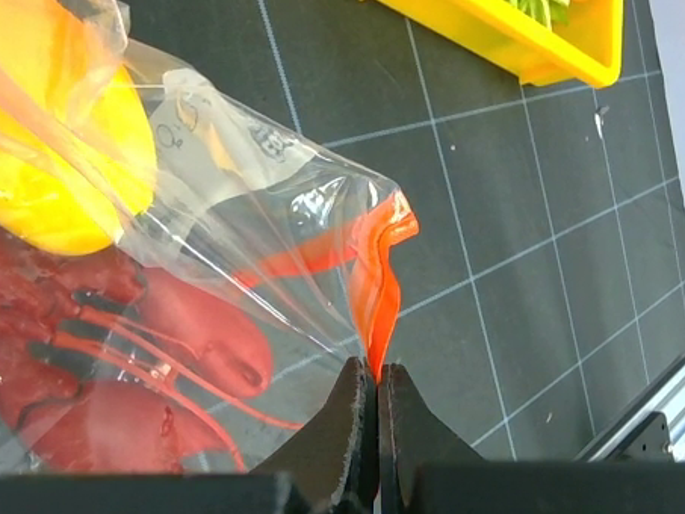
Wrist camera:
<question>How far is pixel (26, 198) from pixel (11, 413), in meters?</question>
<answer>roughly 0.086m</answer>
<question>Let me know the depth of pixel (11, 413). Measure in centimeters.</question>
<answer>I'd estimate 22.9cm.</answer>
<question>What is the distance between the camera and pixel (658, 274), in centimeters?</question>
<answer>Roughly 56.8cm.</answer>
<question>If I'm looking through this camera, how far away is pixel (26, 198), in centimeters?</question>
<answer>The camera is 20.0cm from pixel (26, 198).</answer>
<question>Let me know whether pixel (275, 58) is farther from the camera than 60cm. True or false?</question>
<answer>False.</answer>
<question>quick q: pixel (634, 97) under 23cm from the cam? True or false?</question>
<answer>False.</answer>
